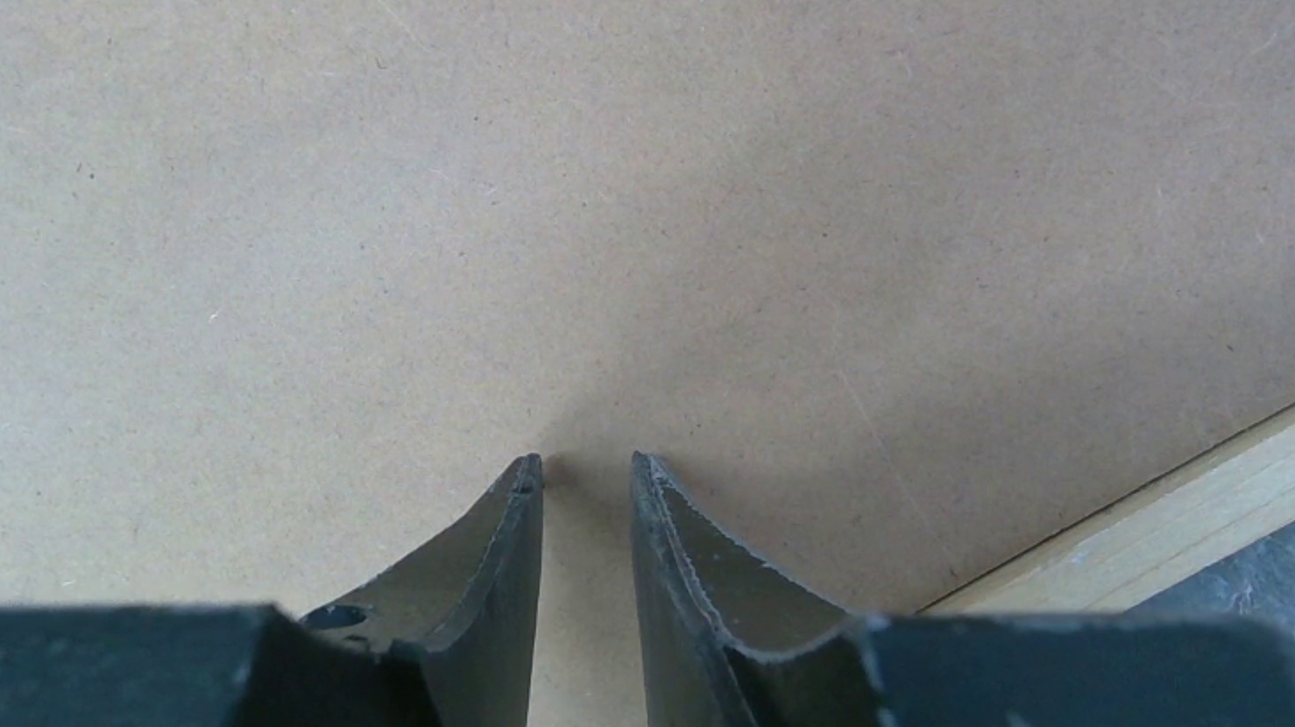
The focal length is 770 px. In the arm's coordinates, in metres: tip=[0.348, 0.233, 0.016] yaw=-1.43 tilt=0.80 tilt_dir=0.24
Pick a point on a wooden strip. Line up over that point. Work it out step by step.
Wooden strip: at (1253, 485)
Where the gripper would land: (588, 464)
Offset right in the picture ≈ 0.122 m
Offset up in the picture ≈ 0.000 m
Picture right, in the arm's axes = (cos(yaw), sin(yaw)) = (cos(-1.43), sin(-1.43)) = (0.140, -0.990)
Picture up, in the arm's axes = (-sin(yaw), cos(yaw)) = (0.990, 0.140)
Move = offset right * picture right + offset up * picture up = 0.122 * (0.140, -0.990) + 0.000 * (0.990, 0.140) = (0.017, -0.121) m
Target = tip + move = (0.348, 0.233) + (0.017, -0.121) = (0.365, 0.112) m
Length of the move = sqrt(0.017^2 + (-0.121)^2) = 0.122 m
Lined up already (within 0.02 m)? 0.122 >= 0.02, so no
